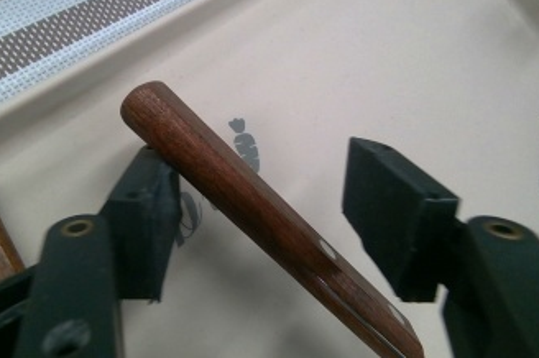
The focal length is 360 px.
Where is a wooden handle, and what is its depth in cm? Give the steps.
Location: (158, 115)
Opposite edges: (258, 244), (292, 208)
Size in pixels = √((292 − 258)² + (244 − 208)²) = 50 px
Physical size ≈ 1.1 cm
Depth = focal length × physical size / size in pixels = 360 × 1.1 / 50 = 7.9 cm
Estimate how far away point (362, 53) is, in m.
0.165
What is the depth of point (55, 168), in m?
0.098
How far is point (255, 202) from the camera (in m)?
0.077
